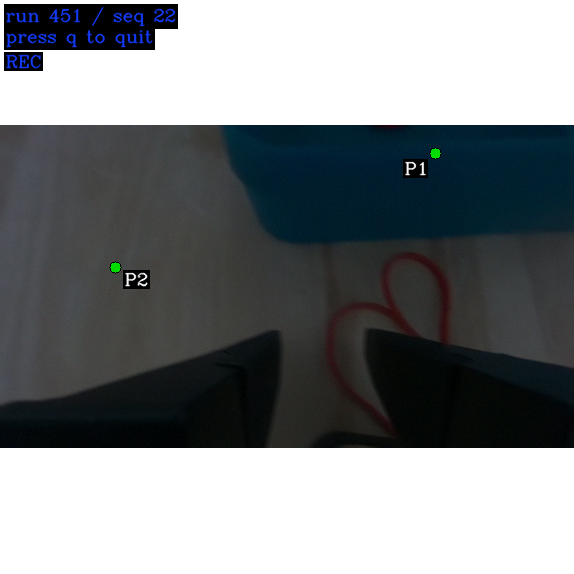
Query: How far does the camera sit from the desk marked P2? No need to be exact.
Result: 128 mm
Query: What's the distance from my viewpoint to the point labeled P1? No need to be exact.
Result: 78 mm
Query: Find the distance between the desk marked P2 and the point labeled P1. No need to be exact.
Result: 125 mm
